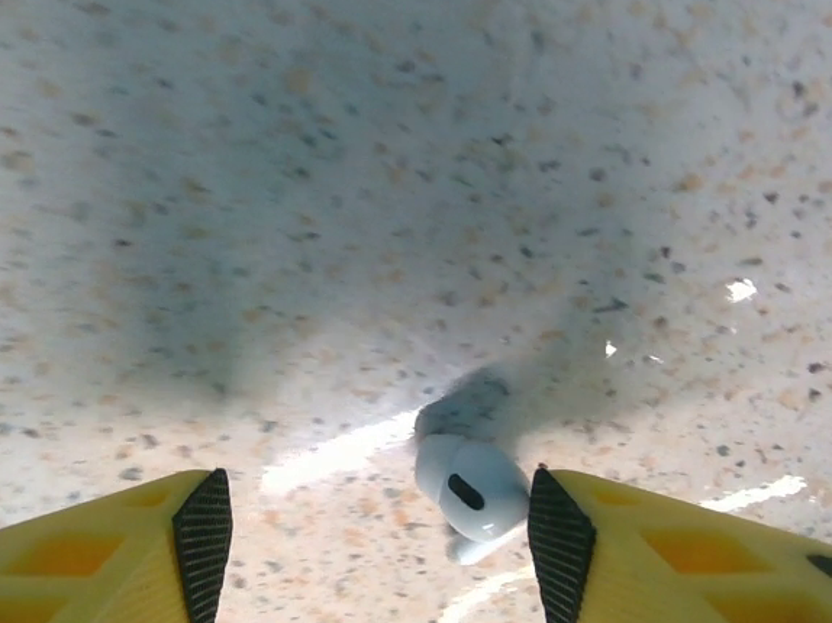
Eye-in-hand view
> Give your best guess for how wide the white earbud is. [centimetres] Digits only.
1.5
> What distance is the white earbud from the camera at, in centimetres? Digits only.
9.5
